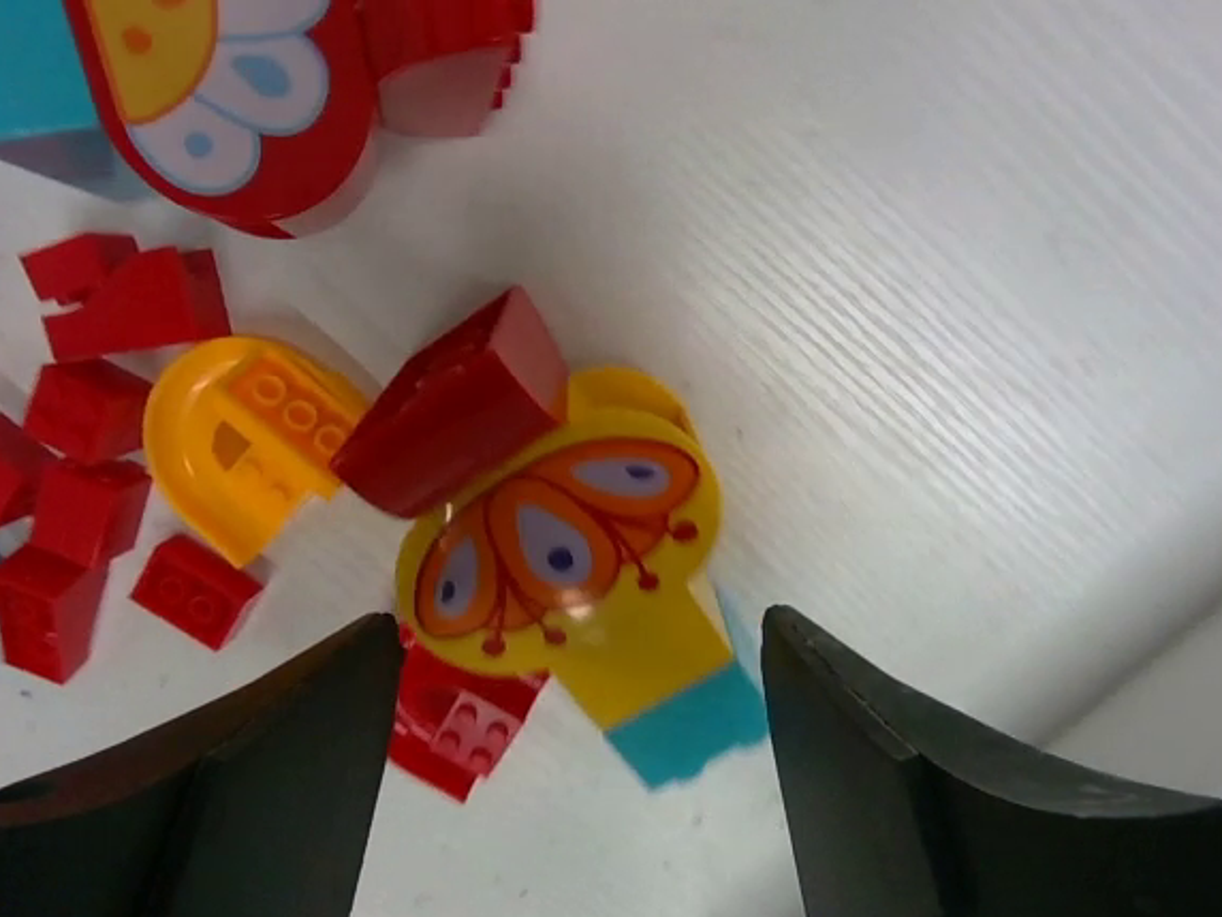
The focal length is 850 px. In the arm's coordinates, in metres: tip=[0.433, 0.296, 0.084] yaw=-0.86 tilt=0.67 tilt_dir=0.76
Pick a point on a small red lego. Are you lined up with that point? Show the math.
Small red lego: pixel (189, 586)
Where the gripper would land if lowered vertically: (581, 618)
Offset right in the image ≈ -0.092 m
Offset up in the image ≈ -0.004 m
Image right, in the arm's axes = (cos(yaw), sin(yaw)) = (cos(-0.86), sin(-0.86)) = (0.652, -0.758)
Image up, in the arm's axes = (-sin(yaw), cos(yaw)) = (0.758, 0.652)
Move = offset right × image right + offset up × image up = -0.092 × (0.652, -0.758) + (-0.004) × (0.758, 0.652) = (-0.063, 0.067) m
Target = tip + move = (0.433, 0.296) + (-0.063, 0.067) = (0.370, 0.363) m
Distance to move = √((-0.063)² + 0.067²) = 0.092 m
Lined up (within 0.02 m)? 0.092 ≥ 0.02, so no
